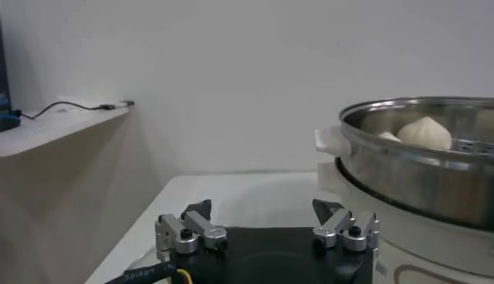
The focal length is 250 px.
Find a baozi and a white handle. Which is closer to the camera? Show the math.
Baozi: pixel (424, 133), depth ≈ 38.5 cm
White handle: pixel (332, 142), depth ≈ 34.1 cm
Depths: 34.1 < 38.5
Answer: white handle
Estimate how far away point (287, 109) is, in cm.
64.9
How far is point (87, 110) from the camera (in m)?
0.628
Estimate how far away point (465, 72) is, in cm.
57.7
